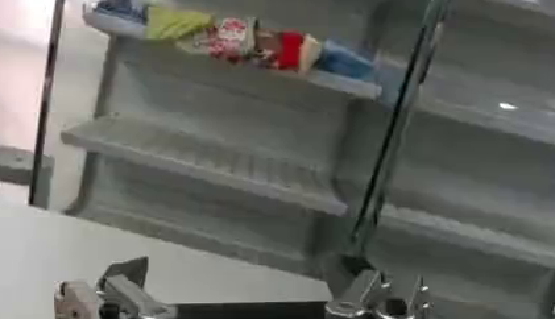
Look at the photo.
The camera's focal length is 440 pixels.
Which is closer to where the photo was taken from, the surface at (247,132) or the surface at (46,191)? surface at (46,191)
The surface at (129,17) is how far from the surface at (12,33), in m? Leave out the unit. 0.88
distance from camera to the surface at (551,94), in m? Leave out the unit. 1.42
